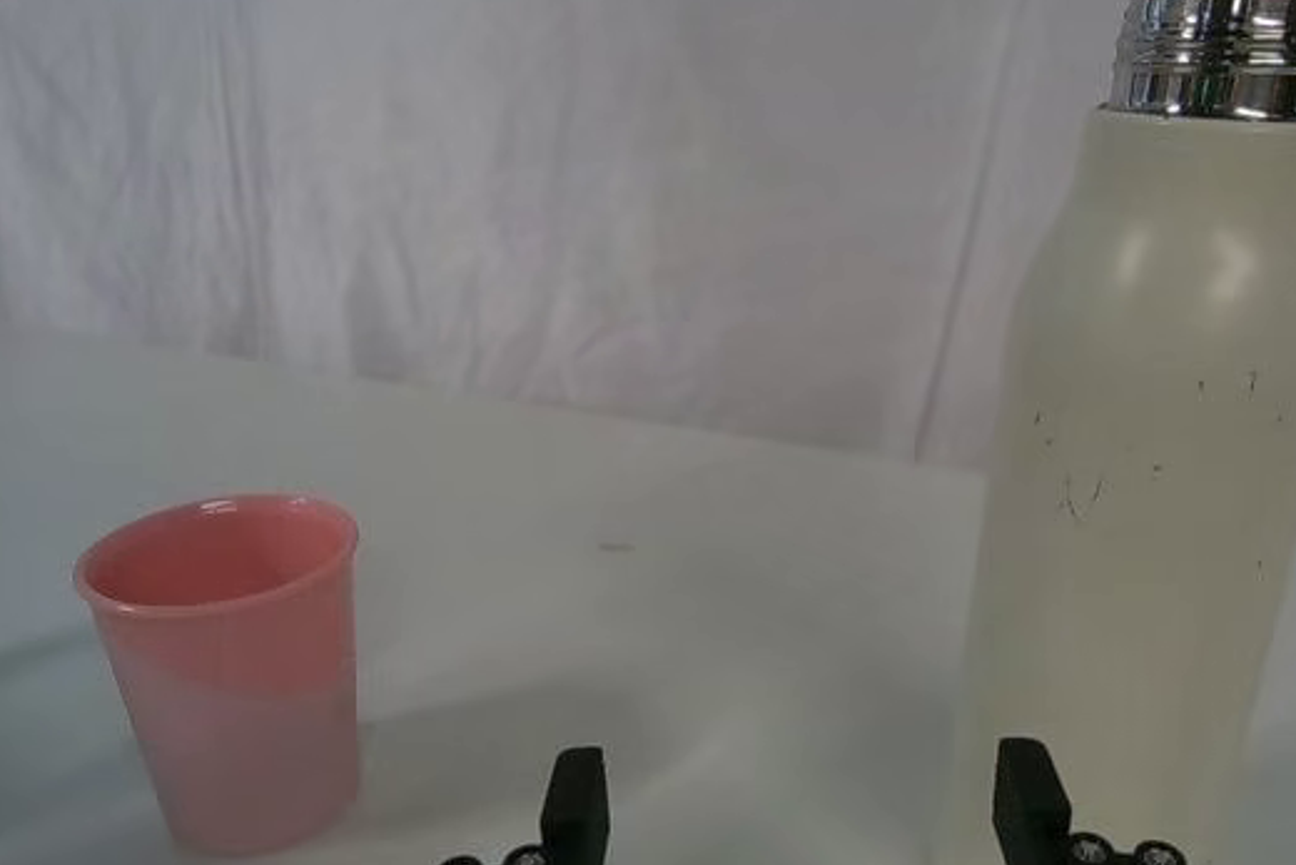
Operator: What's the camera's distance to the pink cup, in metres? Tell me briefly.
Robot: 0.241 m.
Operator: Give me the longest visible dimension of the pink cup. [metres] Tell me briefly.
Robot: Probably 0.099 m.
